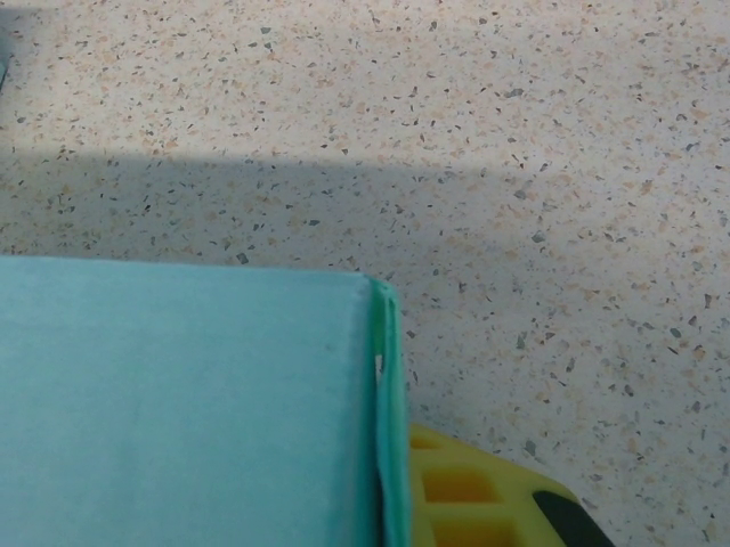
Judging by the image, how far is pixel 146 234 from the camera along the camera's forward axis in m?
0.165

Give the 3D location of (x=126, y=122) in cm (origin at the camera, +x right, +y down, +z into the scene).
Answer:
(-9.9, -6.4, 18.2)

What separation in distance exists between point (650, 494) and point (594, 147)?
11.5cm

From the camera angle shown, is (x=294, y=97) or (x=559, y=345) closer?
(x=559, y=345)

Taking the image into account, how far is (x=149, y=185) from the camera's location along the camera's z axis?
171 millimetres

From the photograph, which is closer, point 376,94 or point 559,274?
point 559,274

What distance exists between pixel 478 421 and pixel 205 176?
131 mm

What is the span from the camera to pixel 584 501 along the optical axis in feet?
0.413

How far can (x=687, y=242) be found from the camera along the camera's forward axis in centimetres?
14.8

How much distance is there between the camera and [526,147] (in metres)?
0.164

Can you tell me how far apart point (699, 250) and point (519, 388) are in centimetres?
7.7

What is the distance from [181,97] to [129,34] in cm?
4.7

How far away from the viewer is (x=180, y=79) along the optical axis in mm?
187

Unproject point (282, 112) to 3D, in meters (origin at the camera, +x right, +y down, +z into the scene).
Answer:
(-0.034, -0.066, 0.177)

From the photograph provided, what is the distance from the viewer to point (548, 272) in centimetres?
14.8

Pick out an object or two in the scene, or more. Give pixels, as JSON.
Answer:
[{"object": "box", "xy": [171, 400]}]

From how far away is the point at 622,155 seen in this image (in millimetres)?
160

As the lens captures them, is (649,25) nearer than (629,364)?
No
